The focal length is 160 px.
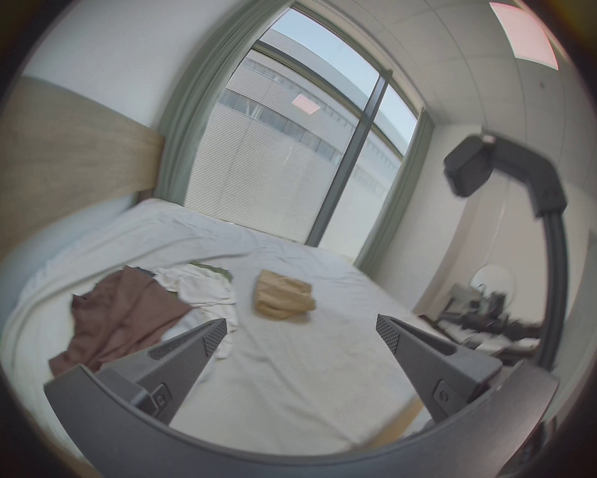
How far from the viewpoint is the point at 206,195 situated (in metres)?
1.273

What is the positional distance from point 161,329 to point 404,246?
241.6 centimetres

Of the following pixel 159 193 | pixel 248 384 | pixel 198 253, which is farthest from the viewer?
pixel 159 193

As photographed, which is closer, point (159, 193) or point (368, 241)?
point (159, 193)

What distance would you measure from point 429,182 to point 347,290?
203.9 cm

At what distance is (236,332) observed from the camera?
40.4 cm

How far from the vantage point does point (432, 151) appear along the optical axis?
1.796 metres

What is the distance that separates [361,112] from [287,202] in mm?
1333

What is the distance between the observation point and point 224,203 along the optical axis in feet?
4.472

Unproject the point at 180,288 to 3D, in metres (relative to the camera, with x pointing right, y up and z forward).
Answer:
(-0.350, -0.144, 0.403)

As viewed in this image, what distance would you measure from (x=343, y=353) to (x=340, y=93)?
6.886 ft

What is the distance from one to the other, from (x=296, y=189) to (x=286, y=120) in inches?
27.07

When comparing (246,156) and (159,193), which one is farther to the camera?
(246,156)

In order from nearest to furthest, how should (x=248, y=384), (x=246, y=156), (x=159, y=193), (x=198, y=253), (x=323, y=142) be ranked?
(x=248, y=384), (x=198, y=253), (x=159, y=193), (x=246, y=156), (x=323, y=142)

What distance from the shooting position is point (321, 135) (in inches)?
58.46

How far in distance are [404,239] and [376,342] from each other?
183.1 centimetres

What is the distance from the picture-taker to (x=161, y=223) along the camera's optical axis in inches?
28.22

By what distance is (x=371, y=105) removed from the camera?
4.766 feet

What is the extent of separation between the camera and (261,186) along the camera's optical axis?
1.453 meters

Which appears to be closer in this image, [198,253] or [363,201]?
[198,253]

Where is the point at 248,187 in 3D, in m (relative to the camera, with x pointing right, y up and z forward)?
(-0.458, 0.479, 1.410)

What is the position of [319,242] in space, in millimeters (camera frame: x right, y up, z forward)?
(231, -29, 1792)

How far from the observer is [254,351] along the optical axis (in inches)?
14.50
